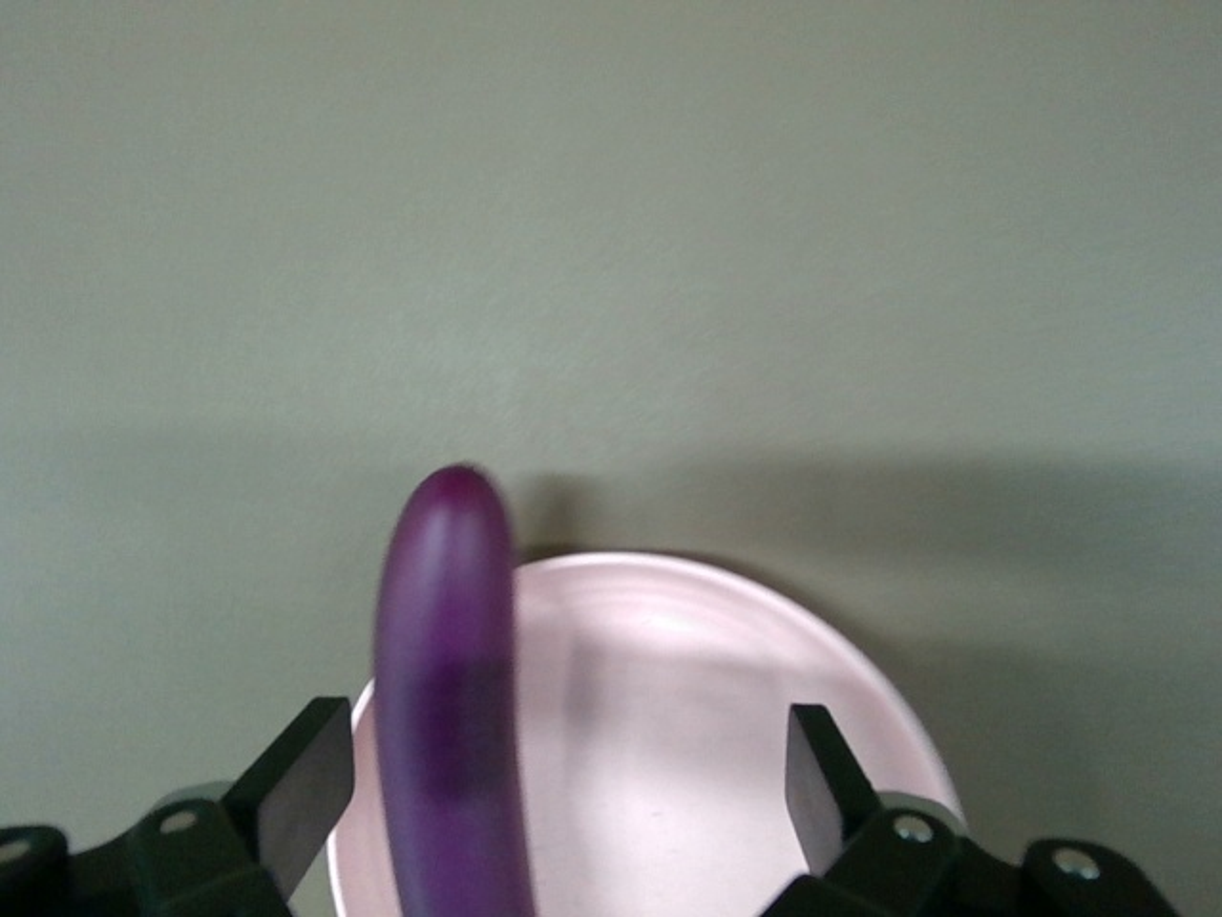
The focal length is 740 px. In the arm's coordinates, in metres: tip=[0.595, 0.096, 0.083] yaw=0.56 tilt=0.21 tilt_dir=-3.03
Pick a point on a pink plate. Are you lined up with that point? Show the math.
Pink plate: at (669, 707)
Where the gripper would land: (631, 656)
Error right in the picture ≈ 0.012 m
Error up in the picture ≈ -0.017 m
Picture right, in the arm's axes = (cos(yaw), sin(yaw)) = (cos(0.56), sin(0.56)) = (0.847, 0.531)
Picture up, in the arm's axes = (-sin(yaw), cos(yaw)) = (-0.531, 0.847)
Move = error right × picture right + error up × picture up = 0.012 × (0.847, 0.531) + (-0.017) × (-0.531, 0.847) = (0.019, -0.008) m
Target = tip + move = (0.595, 0.096) + (0.019, -0.008) = (0.614, 0.088) m
Distance to move = √(0.019² + (-0.008)²) = 0.021 m
Lined up (within 0.02 m)? 0.021 ≥ 0.02, so no
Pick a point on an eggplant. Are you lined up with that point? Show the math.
Eggplant: at (453, 688)
Where the gripper would land: (631, 656)
Error right in the picture ≈ -0.036 m
Error up in the picture ≈ 0.006 m, ignoring height (the point only appears below the landing spot because of the viewpoint)
Picture right, in the arm's axes = (cos(yaw), sin(yaw)) = (cos(0.56), sin(0.56)) = (0.847, 0.531)
Picture up, in the arm's axes = (-sin(yaw), cos(yaw)) = (-0.531, 0.847)
Move = error right × picture right + error up × picture up = -0.036 × (0.847, 0.531) + 0.006 × (-0.531, 0.847) = (-0.034, -0.014) m
Target = tip + move = (0.595, 0.096) + (-0.034, -0.014) = (0.561, 0.082) m
Distance to move = √((-0.034)² + (-0.014)²) = 0.037 m
Lined up (within 0.02 m)? 0.037 ≥ 0.02, so no
